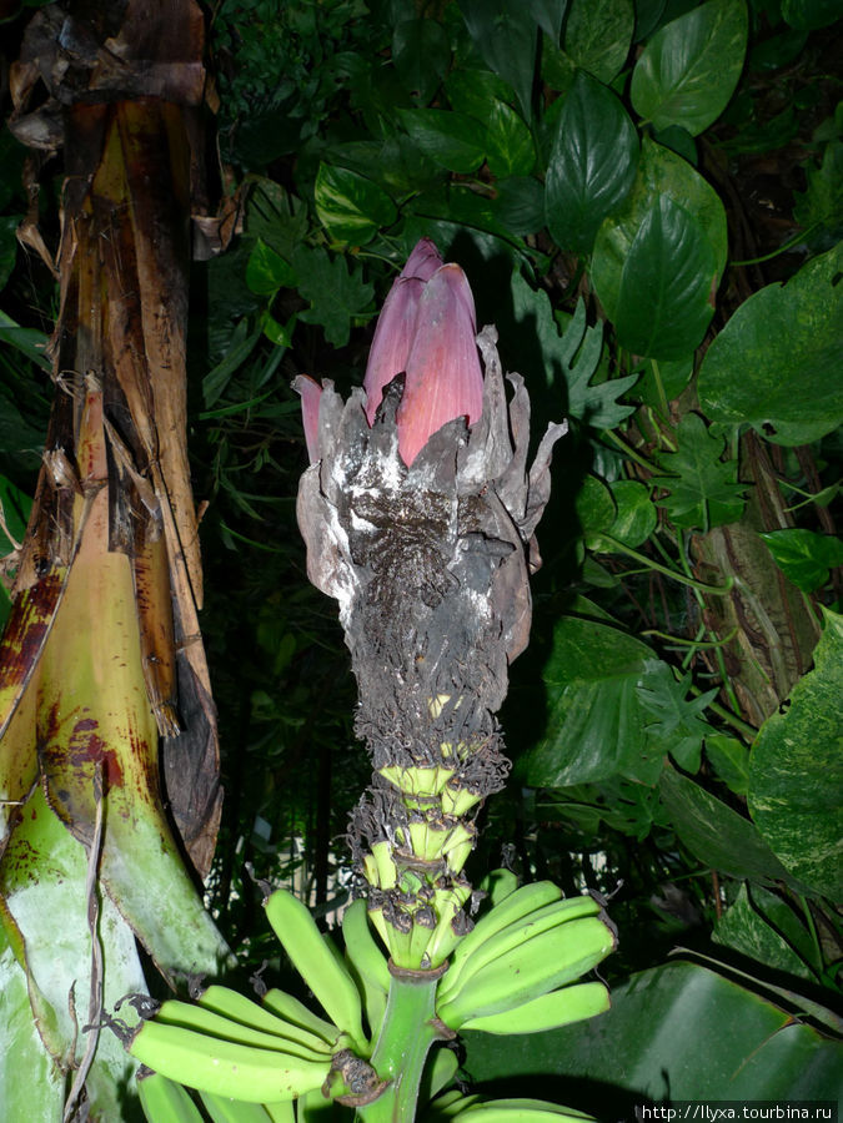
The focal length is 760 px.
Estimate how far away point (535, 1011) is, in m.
0.433
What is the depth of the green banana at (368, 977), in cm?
49.0
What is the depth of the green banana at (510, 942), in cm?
43.7
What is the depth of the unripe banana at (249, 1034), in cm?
40.7
